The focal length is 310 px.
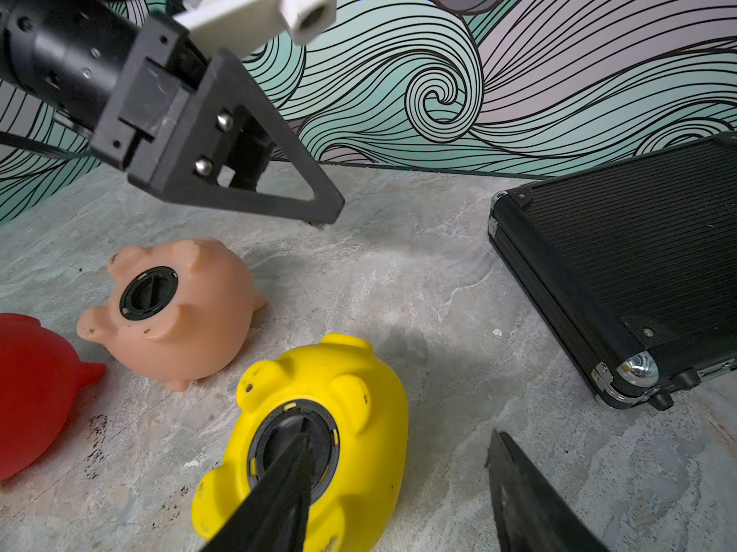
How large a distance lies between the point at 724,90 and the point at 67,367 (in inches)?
28.22

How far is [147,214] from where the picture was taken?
0.501 m

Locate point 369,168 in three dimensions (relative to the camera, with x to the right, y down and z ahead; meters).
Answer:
(0.005, -0.178, 0.549)

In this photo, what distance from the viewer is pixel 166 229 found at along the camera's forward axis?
1.527 feet

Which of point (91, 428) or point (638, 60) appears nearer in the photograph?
point (91, 428)

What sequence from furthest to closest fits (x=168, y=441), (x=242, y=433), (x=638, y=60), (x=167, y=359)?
(x=638, y=60), (x=168, y=441), (x=167, y=359), (x=242, y=433)

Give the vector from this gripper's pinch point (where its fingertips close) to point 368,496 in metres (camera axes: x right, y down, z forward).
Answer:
(-0.008, 0.049, 0.055)

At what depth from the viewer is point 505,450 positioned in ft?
0.263

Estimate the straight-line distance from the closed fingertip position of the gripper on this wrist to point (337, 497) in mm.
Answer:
69

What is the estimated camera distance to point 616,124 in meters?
0.384

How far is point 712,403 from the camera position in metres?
0.223

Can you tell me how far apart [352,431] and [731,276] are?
311 mm

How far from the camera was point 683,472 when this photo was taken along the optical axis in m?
0.202

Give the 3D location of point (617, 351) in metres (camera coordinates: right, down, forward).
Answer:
(0.169, 0.048, 0.198)

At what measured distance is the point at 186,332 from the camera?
0.777ft

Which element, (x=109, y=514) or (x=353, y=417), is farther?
(x=109, y=514)

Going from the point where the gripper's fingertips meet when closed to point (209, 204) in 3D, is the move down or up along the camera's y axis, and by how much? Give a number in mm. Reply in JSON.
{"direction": "up", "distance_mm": 81}

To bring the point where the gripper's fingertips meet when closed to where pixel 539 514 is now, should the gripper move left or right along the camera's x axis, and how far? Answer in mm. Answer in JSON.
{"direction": "right", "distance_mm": 26}

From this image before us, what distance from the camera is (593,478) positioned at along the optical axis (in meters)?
0.208

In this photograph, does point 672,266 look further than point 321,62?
No

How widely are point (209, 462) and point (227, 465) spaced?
4.52 inches

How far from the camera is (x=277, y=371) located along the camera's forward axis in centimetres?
17.1

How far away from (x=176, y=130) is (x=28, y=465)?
0.304 m

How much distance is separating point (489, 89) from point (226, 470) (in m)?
0.480

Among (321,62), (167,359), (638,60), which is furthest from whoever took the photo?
(321,62)

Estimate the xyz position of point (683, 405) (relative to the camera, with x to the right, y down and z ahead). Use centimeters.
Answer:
(24.9, 9.5, 22.6)

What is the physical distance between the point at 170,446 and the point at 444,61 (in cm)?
50.3
